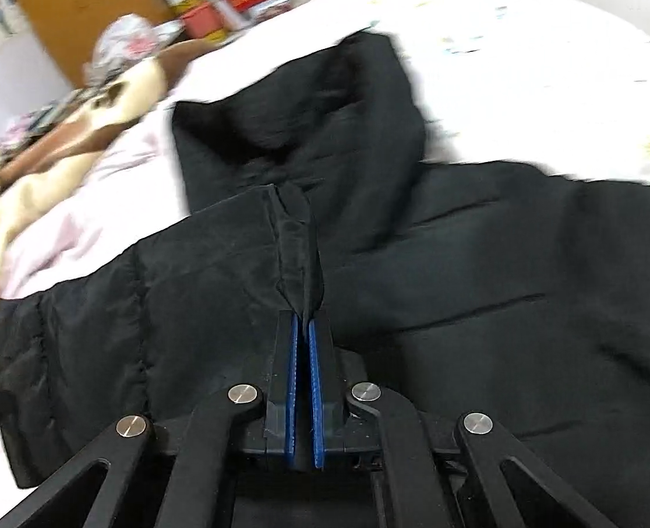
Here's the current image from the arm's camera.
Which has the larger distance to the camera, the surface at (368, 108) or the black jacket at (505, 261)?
surface at (368, 108)
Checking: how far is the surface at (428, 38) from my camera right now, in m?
0.451
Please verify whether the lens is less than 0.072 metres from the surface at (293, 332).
no
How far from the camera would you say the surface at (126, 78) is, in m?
0.742
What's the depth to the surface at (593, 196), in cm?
20.0
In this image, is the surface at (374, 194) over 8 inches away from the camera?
yes
